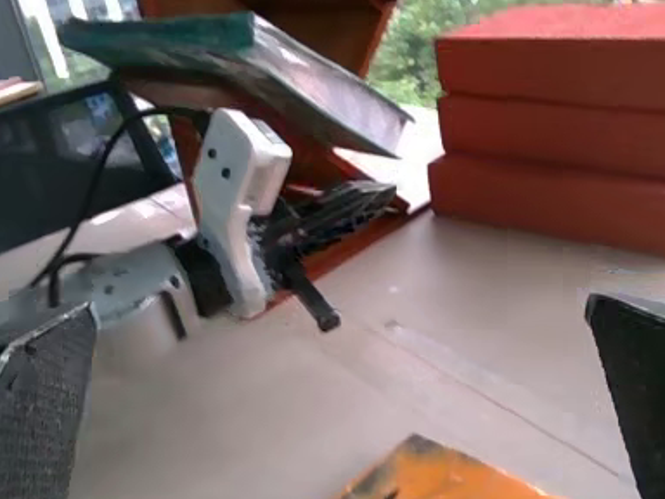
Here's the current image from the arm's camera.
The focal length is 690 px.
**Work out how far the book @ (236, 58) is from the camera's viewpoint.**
Around 38.9 cm.

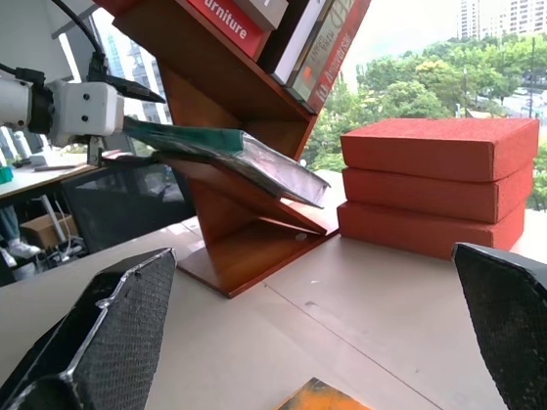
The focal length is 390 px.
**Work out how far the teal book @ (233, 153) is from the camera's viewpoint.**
Around 38.6 cm.

